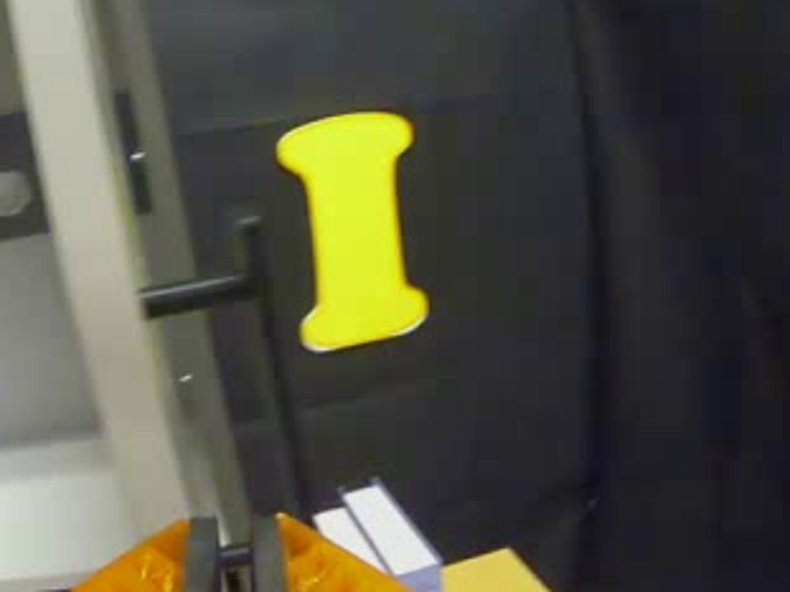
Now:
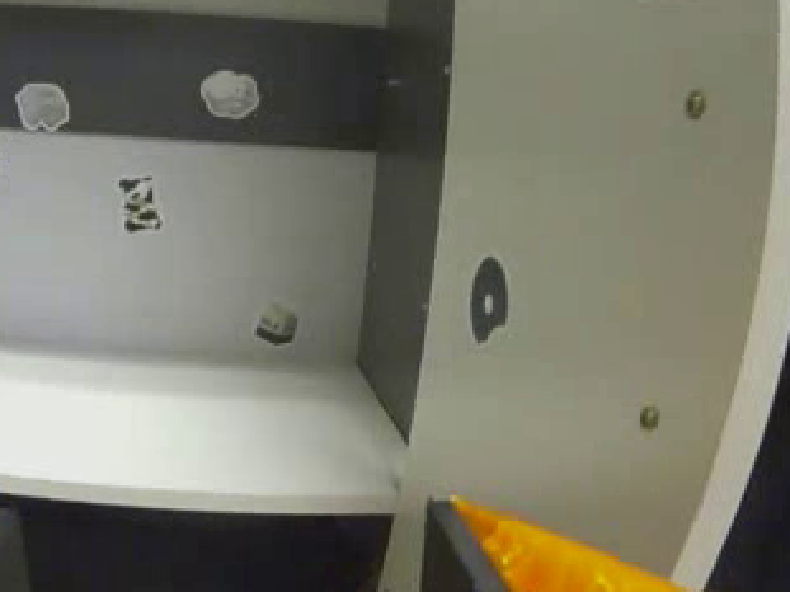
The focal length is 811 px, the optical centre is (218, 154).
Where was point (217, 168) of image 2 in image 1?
[12, 263]
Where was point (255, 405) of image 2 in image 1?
[99, 478]
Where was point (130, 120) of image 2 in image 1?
out of view
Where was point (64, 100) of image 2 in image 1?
out of view
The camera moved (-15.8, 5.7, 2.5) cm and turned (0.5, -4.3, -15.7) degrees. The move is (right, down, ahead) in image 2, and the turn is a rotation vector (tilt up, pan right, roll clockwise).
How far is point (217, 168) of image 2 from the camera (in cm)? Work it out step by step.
Same point in image 1: (12, 263)
Lens distortion: too large to triangulate
Depth ≈ 70.4 cm
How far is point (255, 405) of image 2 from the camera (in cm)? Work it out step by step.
Same point in image 1: (99, 478)
Lens distortion: too large to triangulate
Depth ≈ 59.0 cm
